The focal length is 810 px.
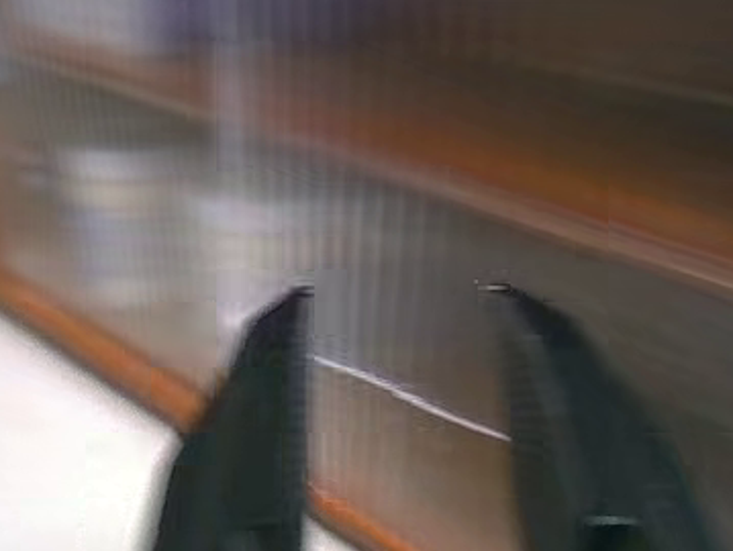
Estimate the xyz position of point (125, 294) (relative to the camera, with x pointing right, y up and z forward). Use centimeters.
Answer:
(-10.9, -0.9, 36.1)

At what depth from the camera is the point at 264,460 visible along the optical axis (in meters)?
0.077

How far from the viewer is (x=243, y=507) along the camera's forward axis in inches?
2.87

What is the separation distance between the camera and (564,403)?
0.083 m

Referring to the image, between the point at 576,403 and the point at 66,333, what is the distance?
0.367 m

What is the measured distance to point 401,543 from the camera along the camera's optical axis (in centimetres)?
30.4

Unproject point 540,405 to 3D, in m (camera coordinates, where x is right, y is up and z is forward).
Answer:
(0.018, -0.013, 0.085)

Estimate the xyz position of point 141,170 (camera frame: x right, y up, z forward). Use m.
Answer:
(-0.089, 0.041, 0.314)

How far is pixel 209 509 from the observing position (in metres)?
0.072

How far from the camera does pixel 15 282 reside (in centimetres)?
42.4

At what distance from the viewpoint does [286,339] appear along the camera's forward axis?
3.76 inches

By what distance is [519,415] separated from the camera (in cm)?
8.9

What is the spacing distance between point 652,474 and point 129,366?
0.335 m

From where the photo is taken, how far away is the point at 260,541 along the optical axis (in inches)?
2.86
